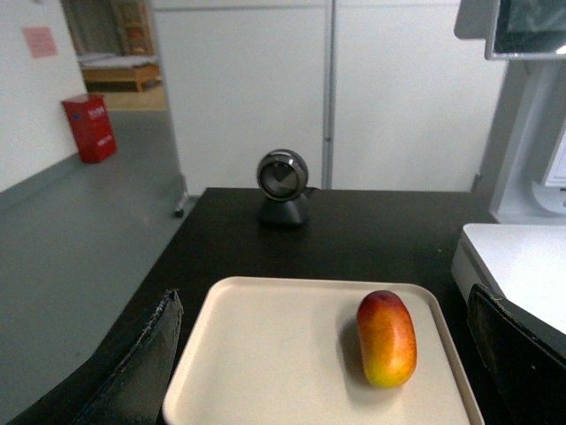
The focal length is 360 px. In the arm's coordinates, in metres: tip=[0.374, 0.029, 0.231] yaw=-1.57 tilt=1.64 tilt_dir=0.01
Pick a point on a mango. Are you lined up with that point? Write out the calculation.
Mango: at (386, 338)
Going straight down, the gripper lands: below the picture
Gap right in the picture ≈ 0.088 m
Gap up in the picture ≈ 0.183 m
Picture right, in the arm's axes = (cos(yaw), sin(yaw)) = (cos(-1.57), sin(-1.57)) = (0.001, -1.000)
Picture up, in the arm's axes = (-sin(yaw), cos(yaw)) = (1.000, 0.001)
Move = gap right * picture right + gap up * picture up = 0.088 * (0.001, -1.000) + 0.183 * (1.000, 0.001) = (0.183, -0.088) m
Target = tip + move = (0.374, 0.029) + (0.183, -0.088) = (0.557, -0.059) m
Length of the move = sqrt(0.183^2 + (-0.088)^2) = 0.203 m
Lined up (within 0.02 m)? 0.203 >= 0.02, so no
